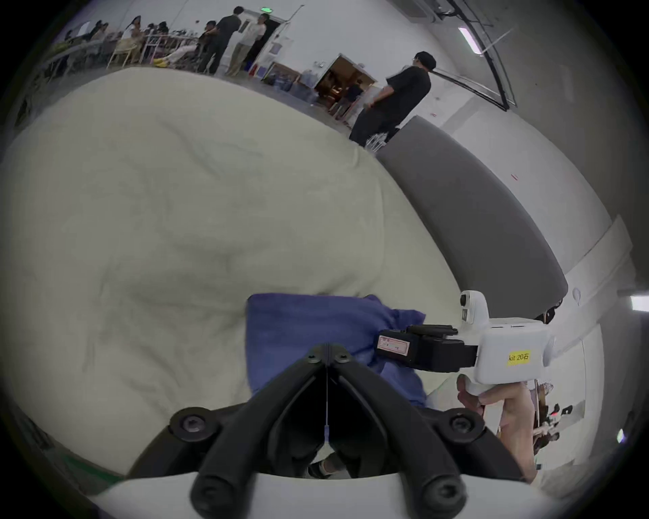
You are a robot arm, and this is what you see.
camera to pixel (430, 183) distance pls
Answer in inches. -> roughly 38in
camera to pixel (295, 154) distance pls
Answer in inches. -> roughly 21in
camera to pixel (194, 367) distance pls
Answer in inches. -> roughly 6in
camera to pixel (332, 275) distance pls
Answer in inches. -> roughly 13in
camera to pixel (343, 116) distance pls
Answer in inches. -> roughly 230in
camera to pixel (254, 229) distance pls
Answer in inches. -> roughly 11in
